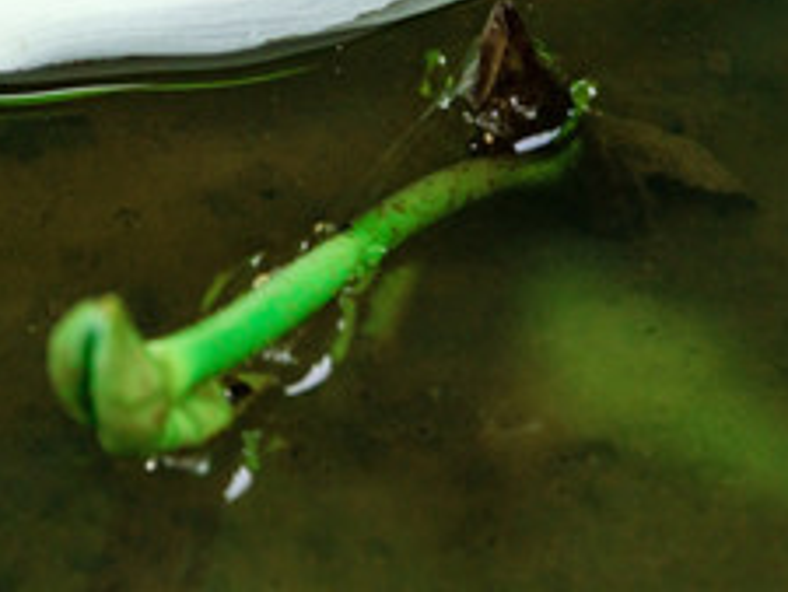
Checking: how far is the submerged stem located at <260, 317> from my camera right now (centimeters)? 30.2 centimeters
